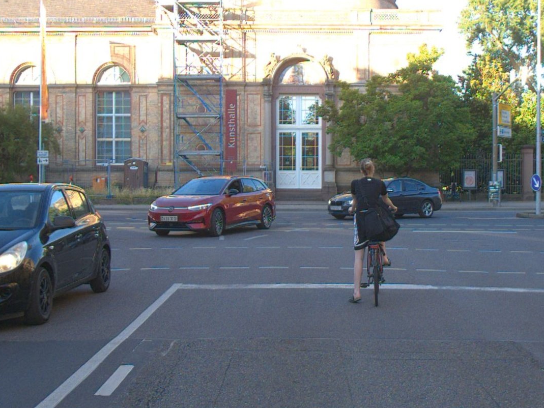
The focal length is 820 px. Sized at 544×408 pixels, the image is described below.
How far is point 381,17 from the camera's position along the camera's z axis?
4717cm

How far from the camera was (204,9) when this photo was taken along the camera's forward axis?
157 ft

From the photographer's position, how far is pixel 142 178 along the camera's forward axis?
47.3 metres

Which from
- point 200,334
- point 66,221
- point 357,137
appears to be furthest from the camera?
point 357,137

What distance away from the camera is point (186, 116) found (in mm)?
45719

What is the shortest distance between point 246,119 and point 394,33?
9.83 m

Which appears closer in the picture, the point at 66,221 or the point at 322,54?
the point at 66,221

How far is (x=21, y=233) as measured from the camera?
9.37 metres

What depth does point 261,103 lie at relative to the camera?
47606mm

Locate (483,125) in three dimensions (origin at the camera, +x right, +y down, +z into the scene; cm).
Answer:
(1312, -465, 5028)

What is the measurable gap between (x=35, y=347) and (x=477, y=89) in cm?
4611

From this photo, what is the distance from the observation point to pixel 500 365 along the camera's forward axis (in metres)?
6.85

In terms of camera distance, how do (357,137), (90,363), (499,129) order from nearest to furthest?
(90,363), (499,129), (357,137)

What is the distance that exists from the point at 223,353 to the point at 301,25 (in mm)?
41539

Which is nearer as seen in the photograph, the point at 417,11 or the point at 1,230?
the point at 1,230

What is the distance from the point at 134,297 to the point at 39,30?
41058 millimetres

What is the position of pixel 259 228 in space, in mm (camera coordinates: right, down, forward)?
(-371, 693, 24903)

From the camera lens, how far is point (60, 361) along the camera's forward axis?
23.3 feet

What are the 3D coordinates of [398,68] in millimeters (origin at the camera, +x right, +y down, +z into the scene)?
(7375, -7518, 47288)

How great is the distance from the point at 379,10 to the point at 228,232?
104ft

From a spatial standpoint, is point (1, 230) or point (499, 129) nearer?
point (1, 230)

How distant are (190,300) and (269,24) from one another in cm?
3845

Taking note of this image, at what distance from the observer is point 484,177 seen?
51884 millimetres
